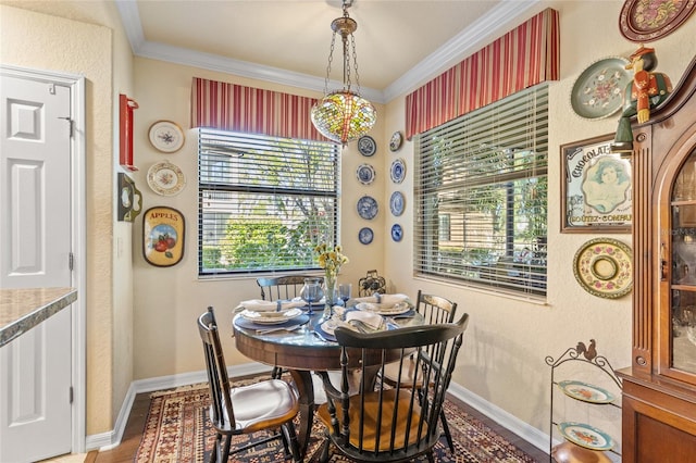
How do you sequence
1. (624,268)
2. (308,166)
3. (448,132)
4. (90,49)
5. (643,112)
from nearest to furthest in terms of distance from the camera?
1. (643,112)
2. (624,268)
3. (90,49)
4. (448,132)
5. (308,166)

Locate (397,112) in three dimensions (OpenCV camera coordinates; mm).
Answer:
(512, -1231, 3596)

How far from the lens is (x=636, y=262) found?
1.41 meters

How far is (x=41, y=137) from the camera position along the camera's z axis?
199cm

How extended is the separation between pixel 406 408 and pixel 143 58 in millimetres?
3229

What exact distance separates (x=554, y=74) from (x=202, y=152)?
2743mm

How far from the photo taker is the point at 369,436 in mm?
1504

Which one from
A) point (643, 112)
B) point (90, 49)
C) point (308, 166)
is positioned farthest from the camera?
point (308, 166)

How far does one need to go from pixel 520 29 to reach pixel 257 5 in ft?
5.72

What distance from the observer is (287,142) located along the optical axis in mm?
3443

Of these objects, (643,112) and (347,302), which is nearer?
(643,112)

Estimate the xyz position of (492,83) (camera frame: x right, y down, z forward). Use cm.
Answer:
(102, -106, 247)

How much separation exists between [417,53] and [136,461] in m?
3.48

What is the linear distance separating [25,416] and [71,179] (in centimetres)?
136

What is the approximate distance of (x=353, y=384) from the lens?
222cm

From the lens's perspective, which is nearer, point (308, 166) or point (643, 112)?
point (643, 112)

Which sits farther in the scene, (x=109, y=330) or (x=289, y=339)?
(x=109, y=330)

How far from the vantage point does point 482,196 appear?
2658 millimetres

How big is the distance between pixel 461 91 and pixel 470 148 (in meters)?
0.45

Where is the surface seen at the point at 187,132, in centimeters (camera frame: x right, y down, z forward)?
(-139, -86, 301)

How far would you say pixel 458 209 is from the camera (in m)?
2.89

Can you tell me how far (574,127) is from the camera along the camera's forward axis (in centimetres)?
198

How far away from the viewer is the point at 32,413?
6.46 feet
